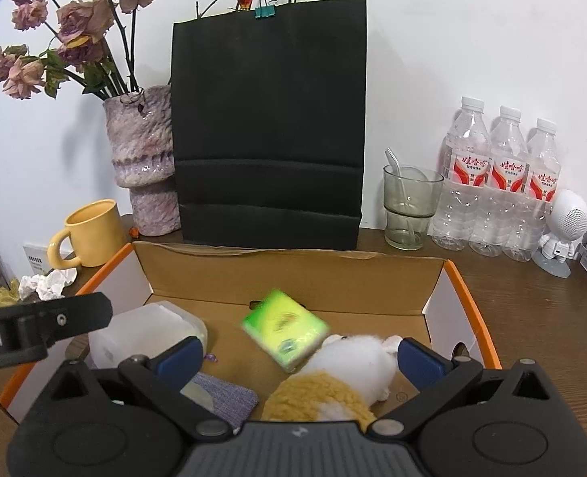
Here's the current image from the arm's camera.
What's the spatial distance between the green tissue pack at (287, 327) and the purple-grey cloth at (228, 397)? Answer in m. 0.082
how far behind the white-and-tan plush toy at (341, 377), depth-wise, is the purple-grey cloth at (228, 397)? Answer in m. 0.027
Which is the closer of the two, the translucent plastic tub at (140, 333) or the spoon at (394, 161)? translucent plastic tub
